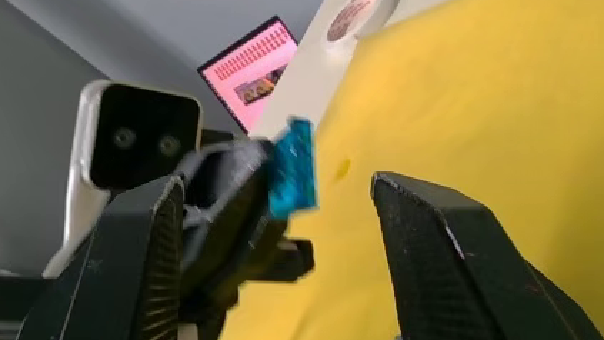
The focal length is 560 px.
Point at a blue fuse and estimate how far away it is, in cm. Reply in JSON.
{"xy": [292, 167], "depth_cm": 12.0}
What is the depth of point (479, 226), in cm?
7.3
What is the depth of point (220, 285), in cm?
14.7
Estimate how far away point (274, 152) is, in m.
0.12
